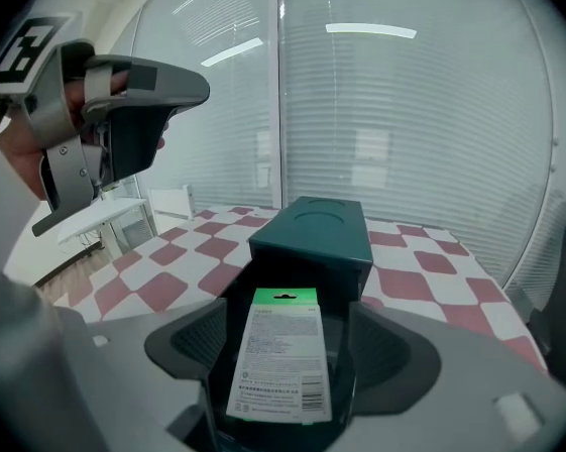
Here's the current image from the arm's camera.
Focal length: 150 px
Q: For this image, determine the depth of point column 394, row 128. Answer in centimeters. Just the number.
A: 30
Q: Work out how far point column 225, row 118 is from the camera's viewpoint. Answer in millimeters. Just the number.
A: 450
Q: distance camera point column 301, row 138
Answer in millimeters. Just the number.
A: 403
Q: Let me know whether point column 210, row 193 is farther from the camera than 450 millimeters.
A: yes
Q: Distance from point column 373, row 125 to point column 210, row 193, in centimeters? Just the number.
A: 62
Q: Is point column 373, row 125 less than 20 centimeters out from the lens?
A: no
